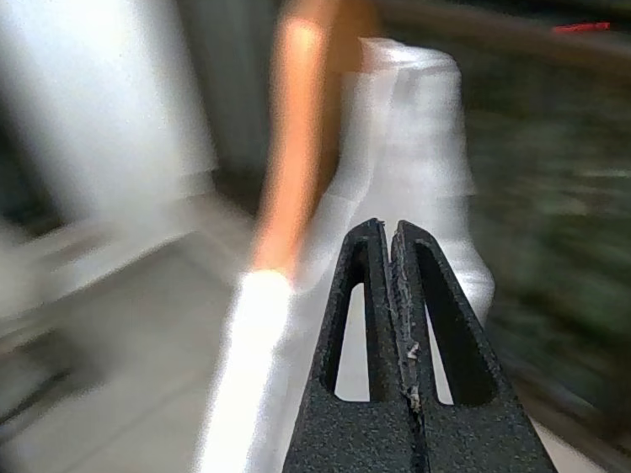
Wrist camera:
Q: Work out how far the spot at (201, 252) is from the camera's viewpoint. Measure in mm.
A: 1965 mm
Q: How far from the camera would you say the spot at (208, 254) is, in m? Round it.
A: 1.93 m
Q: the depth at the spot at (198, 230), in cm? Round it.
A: 183 cm
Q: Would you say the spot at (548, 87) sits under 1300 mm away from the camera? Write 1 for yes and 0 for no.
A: 1
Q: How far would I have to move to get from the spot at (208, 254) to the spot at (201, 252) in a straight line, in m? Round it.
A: 0.04 m
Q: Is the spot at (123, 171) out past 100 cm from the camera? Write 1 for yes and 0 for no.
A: 1
